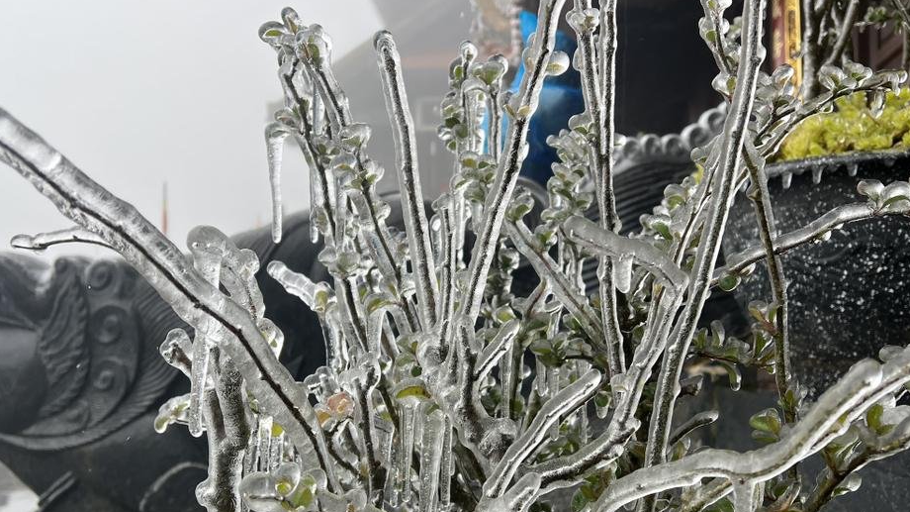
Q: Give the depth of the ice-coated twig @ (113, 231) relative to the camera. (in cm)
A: 38.3
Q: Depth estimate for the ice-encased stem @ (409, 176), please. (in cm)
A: 50.2
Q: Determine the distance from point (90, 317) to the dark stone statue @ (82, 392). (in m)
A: 0.146
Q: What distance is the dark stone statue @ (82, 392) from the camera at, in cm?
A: 199.7
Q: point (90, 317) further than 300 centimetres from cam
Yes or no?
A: no
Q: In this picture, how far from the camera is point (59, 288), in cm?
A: 202.2
